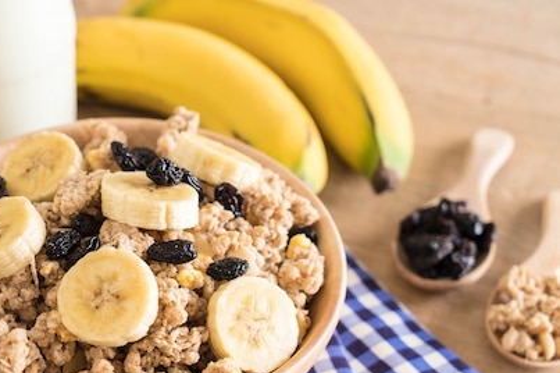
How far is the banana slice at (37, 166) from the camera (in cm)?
47.8
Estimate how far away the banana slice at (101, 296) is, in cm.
42.6
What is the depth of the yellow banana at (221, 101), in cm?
59.0
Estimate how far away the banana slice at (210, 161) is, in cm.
46.7
